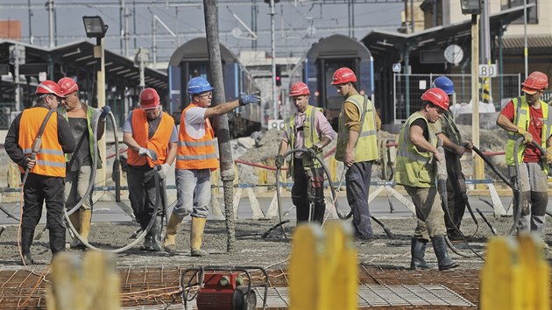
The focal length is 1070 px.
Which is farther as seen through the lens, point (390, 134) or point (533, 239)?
point (390, 134)

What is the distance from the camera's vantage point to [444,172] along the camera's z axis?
922 centimetres

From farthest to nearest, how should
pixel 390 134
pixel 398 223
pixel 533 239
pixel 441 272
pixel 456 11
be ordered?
pixel 456 11, pixel 390 134, pixel 398 223, pixel 441 272, pixel 533 239

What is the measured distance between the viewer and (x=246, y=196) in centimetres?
2016

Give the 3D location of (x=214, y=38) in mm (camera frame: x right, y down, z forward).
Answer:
(-631, -1186, 10914)

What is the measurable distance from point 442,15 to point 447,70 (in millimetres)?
17015

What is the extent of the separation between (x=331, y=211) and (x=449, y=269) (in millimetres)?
5341

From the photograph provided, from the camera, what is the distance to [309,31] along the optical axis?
6191 cm

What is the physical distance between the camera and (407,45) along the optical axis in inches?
1506

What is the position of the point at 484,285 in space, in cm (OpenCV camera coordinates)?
(58, 36, 294)

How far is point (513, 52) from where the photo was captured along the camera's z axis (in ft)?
168

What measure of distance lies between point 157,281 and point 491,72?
16.7 m

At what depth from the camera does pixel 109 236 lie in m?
12.9

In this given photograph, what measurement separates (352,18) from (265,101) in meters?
10.6

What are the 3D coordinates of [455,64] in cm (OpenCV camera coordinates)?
(520, -263, 3102)

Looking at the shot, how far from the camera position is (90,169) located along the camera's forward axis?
11.3 meters

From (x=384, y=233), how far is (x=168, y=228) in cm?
306

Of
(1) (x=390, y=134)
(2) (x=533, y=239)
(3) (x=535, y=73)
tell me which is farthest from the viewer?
(1) (x=390, y=134)

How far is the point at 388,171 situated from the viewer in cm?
2505

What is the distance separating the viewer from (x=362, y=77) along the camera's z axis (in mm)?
33125

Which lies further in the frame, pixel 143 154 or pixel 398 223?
pixel 398 223

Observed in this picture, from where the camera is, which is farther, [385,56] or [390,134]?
[385,56]

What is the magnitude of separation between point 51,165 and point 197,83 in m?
1.77
